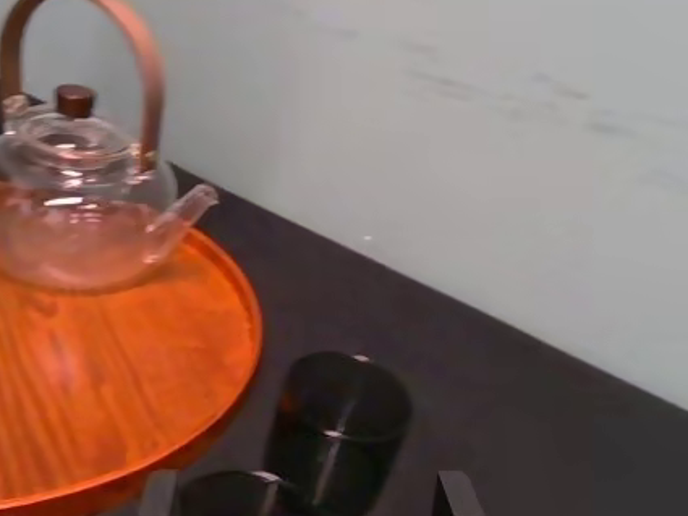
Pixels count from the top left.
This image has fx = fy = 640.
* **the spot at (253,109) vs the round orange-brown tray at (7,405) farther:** the spot at (253,109)
